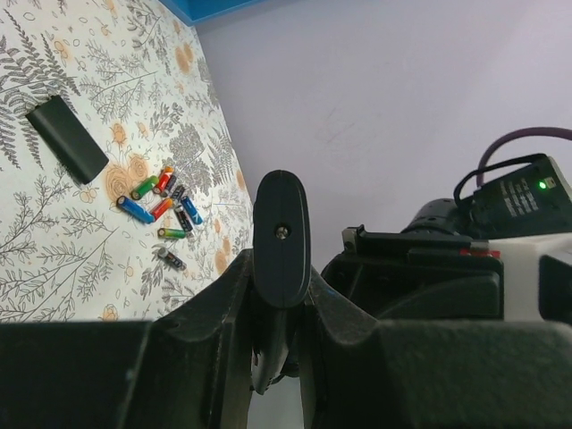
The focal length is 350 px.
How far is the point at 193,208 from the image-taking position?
44.1 centimetres

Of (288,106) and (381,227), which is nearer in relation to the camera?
(288,106)

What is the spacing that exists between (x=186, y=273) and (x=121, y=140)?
0.163 metres

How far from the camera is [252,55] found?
0.647m

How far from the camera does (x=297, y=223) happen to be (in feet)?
0.290

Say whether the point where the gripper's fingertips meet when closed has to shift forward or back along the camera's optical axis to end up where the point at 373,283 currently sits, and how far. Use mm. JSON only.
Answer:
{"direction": "forward", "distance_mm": 67}

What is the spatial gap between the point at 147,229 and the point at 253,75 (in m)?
0.425

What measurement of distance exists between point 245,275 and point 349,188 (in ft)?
2.149

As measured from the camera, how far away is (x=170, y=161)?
42.6 centimetres

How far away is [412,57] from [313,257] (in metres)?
0.457

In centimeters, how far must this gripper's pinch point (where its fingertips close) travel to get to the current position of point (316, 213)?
63.1

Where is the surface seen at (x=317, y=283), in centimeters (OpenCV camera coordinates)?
(1.1, 1.9, 10.3)

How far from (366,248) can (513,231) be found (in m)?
0.106

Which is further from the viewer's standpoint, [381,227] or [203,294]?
[381,227]

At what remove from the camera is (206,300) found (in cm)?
9.0

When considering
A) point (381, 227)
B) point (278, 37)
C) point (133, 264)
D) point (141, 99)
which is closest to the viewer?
point (133, 264)

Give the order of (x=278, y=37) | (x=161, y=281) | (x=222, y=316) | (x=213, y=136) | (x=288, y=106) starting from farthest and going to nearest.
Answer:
(x=288, y=106), (x=278, y=37), (x=213, y=136), (x=161, y=281), (x=222, y=316)

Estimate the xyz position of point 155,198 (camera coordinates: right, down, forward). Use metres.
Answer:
(-0.133, -0.020, 0.376)

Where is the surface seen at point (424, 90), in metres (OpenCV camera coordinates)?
(0.269, -0.234, 0.640)

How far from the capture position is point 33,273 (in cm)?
22.2

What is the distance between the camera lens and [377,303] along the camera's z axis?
20.1 centimetres

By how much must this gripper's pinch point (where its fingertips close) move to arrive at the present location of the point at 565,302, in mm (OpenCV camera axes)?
(151, 26, 31)

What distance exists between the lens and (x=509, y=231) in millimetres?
241

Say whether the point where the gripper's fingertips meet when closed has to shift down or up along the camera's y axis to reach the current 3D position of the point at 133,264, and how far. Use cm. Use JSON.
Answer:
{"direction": "down", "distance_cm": 2.5}

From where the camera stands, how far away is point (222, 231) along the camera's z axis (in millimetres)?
541

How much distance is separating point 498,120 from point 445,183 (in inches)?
5.80

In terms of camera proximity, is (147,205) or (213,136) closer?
(147,205)
